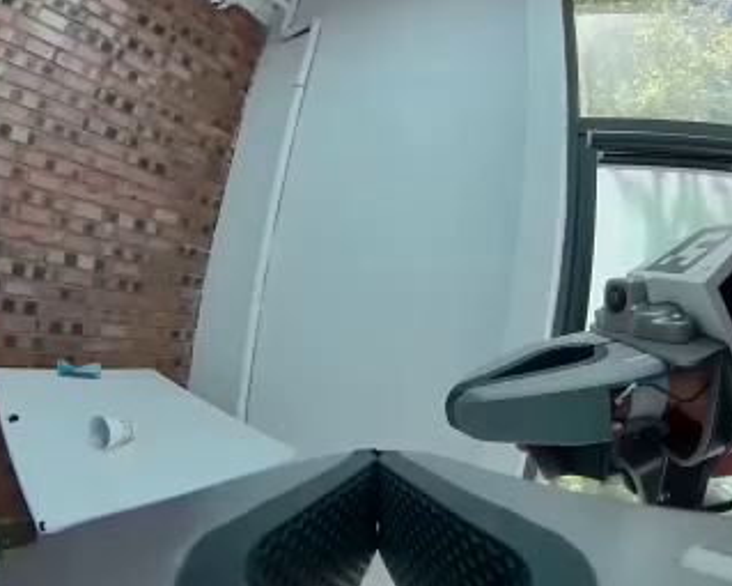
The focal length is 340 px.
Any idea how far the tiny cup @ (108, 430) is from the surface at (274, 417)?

0.64 m

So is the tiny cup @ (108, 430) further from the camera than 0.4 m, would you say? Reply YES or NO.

YES

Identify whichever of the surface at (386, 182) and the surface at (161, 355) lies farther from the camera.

The surface at (161, 355)

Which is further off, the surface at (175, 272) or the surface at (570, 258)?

The surface at (175, 272)

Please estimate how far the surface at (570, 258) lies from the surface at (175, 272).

1.48 m

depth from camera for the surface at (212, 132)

1.41 m

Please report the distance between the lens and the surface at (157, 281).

1.31 m

